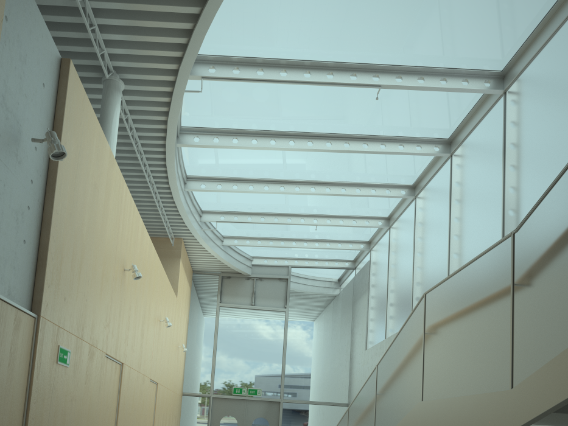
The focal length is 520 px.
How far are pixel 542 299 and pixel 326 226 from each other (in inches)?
369

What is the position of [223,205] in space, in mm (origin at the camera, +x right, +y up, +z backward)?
(-1303, 138, -11724)

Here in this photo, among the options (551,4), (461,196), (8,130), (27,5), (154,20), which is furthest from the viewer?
(461,196)

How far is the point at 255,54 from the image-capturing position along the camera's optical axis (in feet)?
23.8

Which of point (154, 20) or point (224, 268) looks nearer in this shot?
point (154, 20)

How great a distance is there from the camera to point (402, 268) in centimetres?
1089

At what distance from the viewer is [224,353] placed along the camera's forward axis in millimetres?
14174

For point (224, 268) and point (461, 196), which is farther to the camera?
point (224, 268)

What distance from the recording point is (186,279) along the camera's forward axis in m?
13.4

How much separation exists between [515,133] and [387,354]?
11.0 feet

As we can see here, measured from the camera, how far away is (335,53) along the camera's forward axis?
7263 mm

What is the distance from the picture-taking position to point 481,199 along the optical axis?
7.70 m

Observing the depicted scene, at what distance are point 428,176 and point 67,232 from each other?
23.9ft

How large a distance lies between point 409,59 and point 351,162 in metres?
2.77

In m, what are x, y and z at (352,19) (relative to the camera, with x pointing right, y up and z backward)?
(0.77, 2.08, -6.74)

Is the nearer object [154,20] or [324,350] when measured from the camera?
[154,20]

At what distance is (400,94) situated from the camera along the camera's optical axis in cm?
805

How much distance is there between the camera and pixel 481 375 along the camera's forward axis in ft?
11.2

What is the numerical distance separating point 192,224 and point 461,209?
18.0 feet

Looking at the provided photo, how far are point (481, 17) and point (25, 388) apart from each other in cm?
617

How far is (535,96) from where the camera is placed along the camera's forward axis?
678 centimetres

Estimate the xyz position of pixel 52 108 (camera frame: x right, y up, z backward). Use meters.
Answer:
(-1.77, 0.76, -4.36)

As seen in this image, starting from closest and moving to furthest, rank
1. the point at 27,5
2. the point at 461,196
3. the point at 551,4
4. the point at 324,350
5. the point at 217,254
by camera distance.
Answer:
the point at 27,5, the point at 551,4, the point at 461,196, the point at 217,254, the point at 324,350
